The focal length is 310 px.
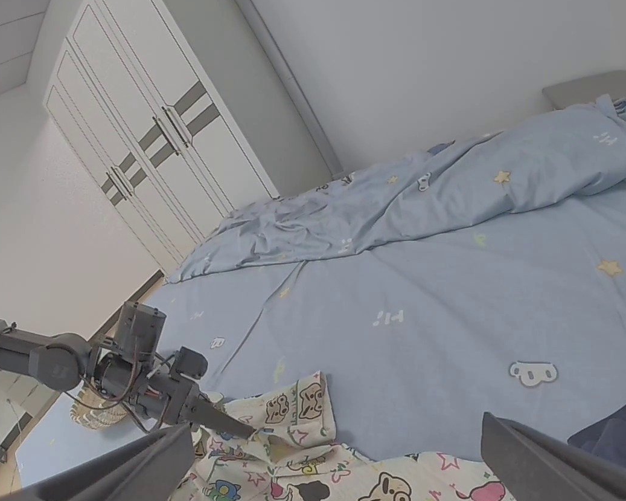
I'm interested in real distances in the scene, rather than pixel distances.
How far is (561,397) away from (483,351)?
0.357ft

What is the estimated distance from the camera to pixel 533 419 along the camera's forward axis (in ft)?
0.770

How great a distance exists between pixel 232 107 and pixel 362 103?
660 mm

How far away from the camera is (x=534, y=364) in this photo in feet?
0.922

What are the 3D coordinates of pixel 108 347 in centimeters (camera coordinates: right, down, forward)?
(-25.3, 11.5, 33.5)

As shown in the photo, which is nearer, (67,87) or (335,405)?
(335,405)

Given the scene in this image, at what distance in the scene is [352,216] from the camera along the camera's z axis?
0.753m

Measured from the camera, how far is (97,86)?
1.523 meters

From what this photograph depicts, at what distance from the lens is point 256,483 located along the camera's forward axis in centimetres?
31.1

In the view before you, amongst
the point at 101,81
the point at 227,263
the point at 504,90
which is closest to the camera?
the point at 227,263

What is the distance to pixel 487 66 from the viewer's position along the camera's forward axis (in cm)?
116.5

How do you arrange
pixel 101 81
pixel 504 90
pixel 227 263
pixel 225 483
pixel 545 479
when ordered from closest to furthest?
pixel 545 479 < pixel 225 483 < pixel 227 263 < pixel 504 90 < pixel 101 81

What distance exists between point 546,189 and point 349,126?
4.333 feet

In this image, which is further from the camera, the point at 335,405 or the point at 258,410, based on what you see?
the point at 258,410

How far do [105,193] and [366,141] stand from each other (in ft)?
6.443

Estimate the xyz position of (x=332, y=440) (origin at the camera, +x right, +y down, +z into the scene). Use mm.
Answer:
(21, 223, 330)

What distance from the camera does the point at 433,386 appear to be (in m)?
0.331

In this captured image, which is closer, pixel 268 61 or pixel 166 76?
pixel 166 76

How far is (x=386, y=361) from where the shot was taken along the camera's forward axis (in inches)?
15.75

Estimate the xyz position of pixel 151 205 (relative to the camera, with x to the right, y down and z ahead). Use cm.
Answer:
(-107.8, -31.2, 197.1)

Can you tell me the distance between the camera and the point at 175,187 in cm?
175.7

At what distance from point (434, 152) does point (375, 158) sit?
0.839 metres

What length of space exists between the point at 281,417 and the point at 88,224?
3564mm
